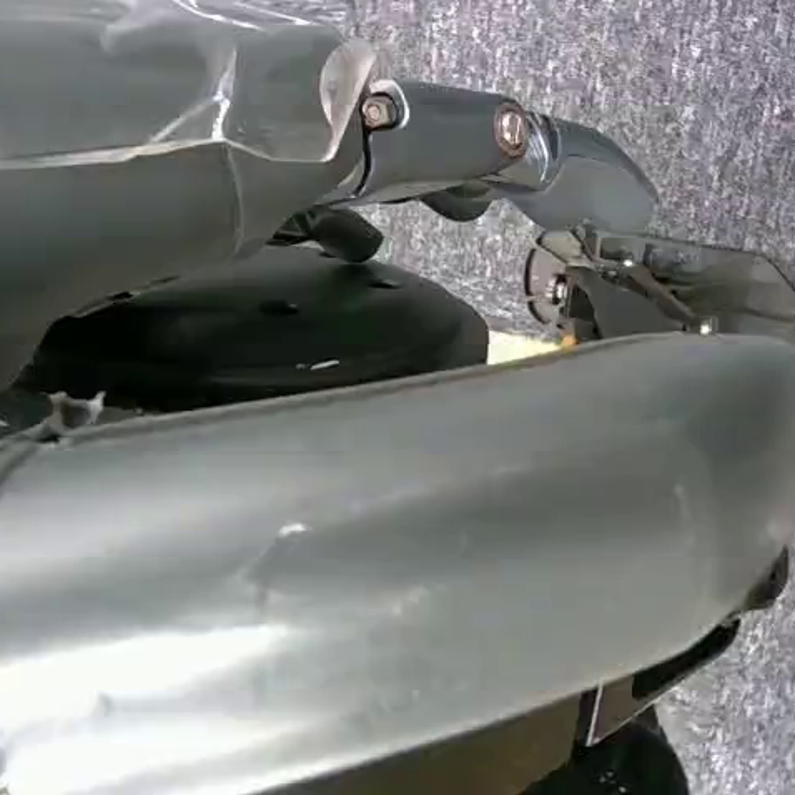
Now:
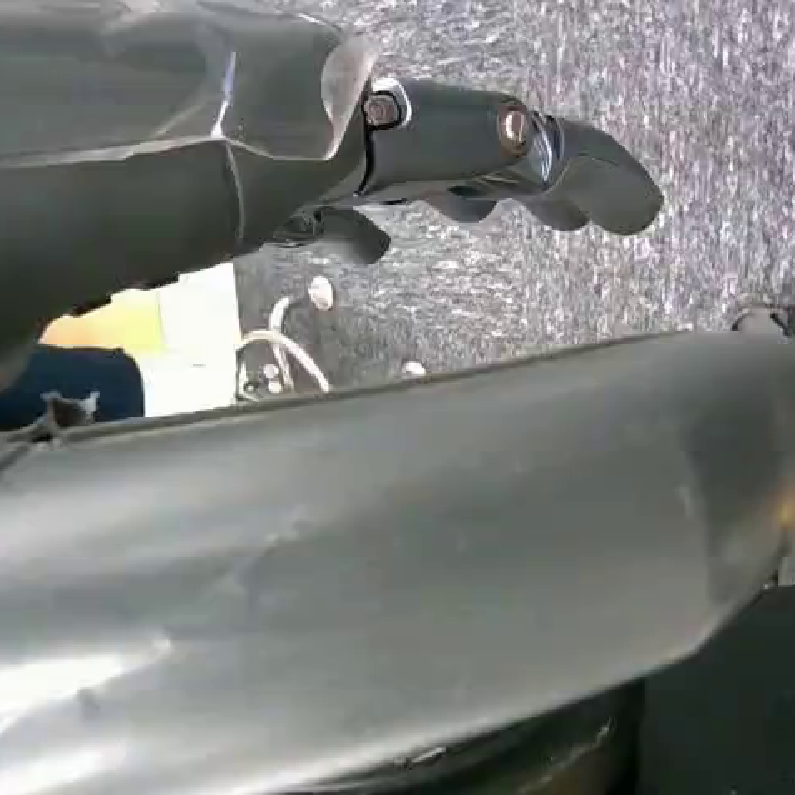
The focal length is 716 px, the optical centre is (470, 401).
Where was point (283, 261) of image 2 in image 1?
hidden
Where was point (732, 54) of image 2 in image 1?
out of view
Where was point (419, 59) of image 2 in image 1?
out of view
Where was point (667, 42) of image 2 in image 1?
out of view
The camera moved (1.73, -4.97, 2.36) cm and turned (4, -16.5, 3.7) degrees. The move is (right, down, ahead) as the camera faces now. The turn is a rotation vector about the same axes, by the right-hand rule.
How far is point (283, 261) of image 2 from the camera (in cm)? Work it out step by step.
Match in image 1: hidden, so can't triangulate
Estimated depth ≈ 95.9 cm
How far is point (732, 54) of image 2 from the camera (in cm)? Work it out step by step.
Match in image 1: out of view, so can't triangulate
Estimated depth ≈ 53.2 cm
